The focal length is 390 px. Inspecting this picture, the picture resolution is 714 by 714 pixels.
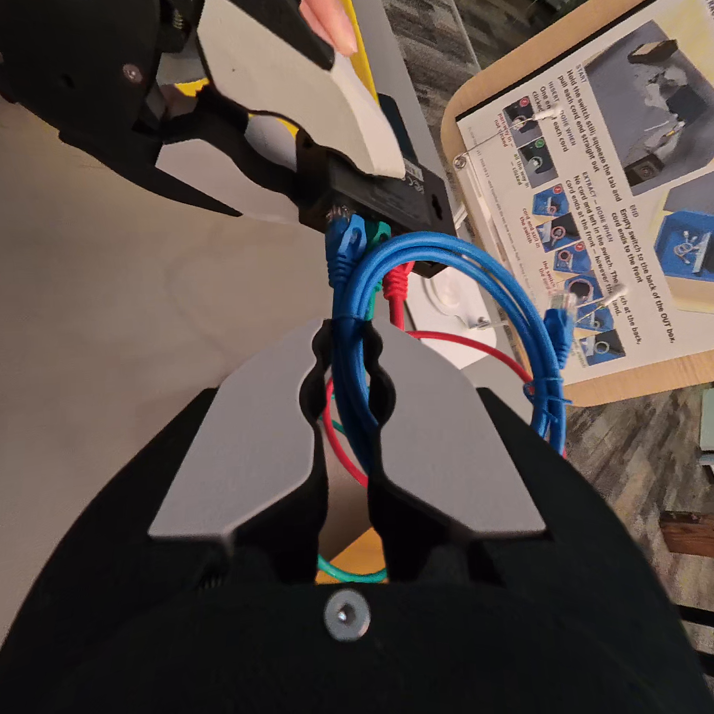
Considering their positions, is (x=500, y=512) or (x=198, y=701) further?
(x=500, y=512)

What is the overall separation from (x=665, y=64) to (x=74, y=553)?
0.468 meters

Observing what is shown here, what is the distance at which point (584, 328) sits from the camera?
367 mm

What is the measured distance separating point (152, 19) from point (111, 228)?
0.766ft

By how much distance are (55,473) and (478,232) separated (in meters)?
0.398

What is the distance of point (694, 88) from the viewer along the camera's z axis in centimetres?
30.5

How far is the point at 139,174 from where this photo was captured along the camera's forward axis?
0.158 meters

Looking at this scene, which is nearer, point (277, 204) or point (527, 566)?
point (527, 566)

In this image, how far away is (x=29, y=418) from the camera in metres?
0.249

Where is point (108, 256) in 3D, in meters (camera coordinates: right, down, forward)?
(-0.193, -0.078, 0.297)

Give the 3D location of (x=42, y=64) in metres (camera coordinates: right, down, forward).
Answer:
(-0.102, -0.094, 0.121)

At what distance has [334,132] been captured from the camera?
14.5 cm

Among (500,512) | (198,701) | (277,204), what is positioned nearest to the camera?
(198,701)

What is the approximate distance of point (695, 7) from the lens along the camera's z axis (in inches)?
11.63

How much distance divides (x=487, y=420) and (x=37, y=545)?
290mm

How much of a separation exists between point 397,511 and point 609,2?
17.97 inches

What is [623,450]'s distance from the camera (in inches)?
98.45

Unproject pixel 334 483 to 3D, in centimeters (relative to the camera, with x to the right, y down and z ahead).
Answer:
(-2.2, 12.0, 37.6)

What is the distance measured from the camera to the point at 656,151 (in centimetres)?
32.2

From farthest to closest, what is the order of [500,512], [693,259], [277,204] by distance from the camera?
1. [693,259]
2. [277,204]
3. [500,512]

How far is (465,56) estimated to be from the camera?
255.0 centimetres

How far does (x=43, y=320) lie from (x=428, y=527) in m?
0.306
